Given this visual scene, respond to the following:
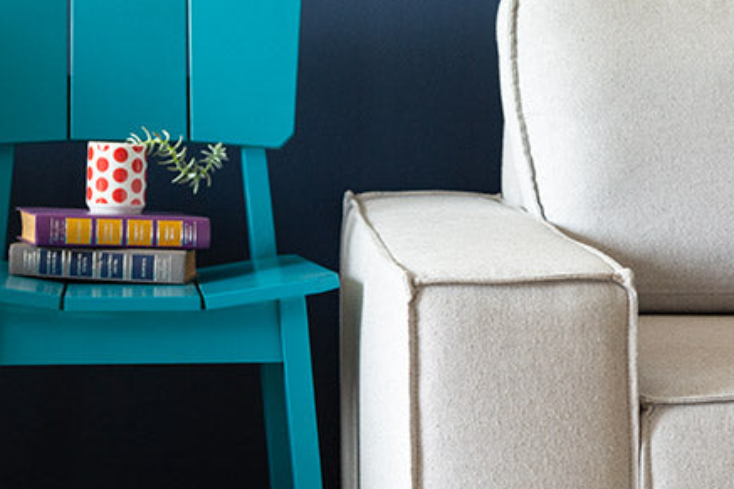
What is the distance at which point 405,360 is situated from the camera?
111 centimetres

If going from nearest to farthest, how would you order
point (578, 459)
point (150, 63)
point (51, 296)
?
1. point (578, 459)
2. point (51, 296)
3. point (150, 63)

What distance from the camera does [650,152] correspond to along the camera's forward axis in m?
1.56

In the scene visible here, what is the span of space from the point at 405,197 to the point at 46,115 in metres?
0.45

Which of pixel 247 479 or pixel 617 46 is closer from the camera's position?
pixel 617 46

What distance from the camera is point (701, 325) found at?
1.48m

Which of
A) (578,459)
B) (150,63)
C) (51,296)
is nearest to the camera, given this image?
(578,459)

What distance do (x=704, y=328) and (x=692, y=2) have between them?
1.40 ft

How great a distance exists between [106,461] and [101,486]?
36 millimetres

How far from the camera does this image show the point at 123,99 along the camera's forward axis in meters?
1.69

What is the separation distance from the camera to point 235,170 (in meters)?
1.92

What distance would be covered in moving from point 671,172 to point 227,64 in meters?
0.55

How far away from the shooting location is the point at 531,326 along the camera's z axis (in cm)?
111

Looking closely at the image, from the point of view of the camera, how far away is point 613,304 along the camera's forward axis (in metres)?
1.12

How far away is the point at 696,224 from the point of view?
1.55 m

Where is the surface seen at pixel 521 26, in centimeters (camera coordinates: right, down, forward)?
(19, -26, 165)

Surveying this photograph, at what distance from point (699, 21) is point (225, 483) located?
2.95 feet

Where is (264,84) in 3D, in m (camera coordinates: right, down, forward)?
(-0.12, -0.19, 1.69)

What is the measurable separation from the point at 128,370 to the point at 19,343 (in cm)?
48

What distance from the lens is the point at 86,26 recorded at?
5.50 feet

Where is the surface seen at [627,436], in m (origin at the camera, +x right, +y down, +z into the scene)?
(0.22, 0.16, 1.12)

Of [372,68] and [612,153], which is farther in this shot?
[372,68]
